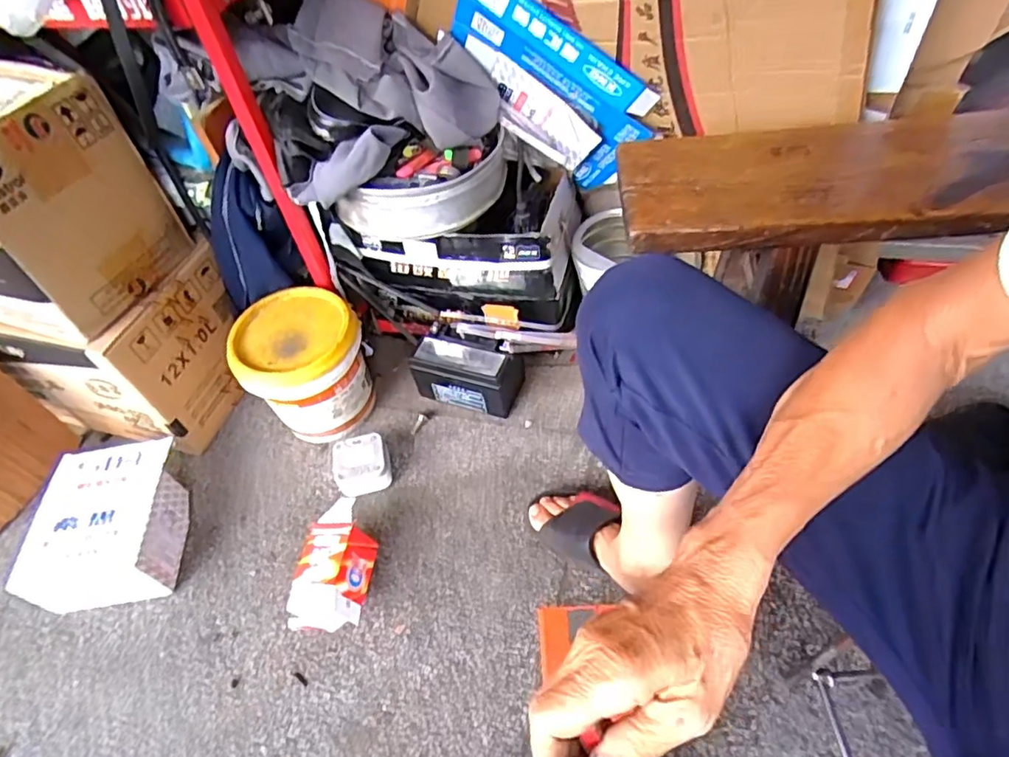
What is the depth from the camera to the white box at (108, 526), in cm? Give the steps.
Edges: (27, 530), (188, 530)
Actual size parallel to the image plane ≈ 21.6 cm
Size in the image = 188 − 27 = 161 px
Focal length ≈ 590 px
Distance from the camera = focal length × actual size / size in the image = 590 × 21.6 / 161 = 79.2 cm
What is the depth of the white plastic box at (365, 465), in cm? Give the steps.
Edges: (331, 473), (389, 459)
Actual size parallel to the image plane ≈ 8.4 cm
Size in the image = √((389 − 331)² + (473 − 459)²) = 60 px
Distance from the camera = focal length × actual size / size in the image = 590 × 8.4 / 60 = 82.6 cm
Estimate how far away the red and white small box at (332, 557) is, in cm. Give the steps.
Edges: (353, 498), (319, 630)
Actual size parallel to the image plane ≈ 16.9 cm
Size in the image = √((353 − 319)² + (630 − 498)²) = 136 px
Distance from the camera = focal length × actual size / size in the image = 590 × 16.9 / 136 = 73.3 cm
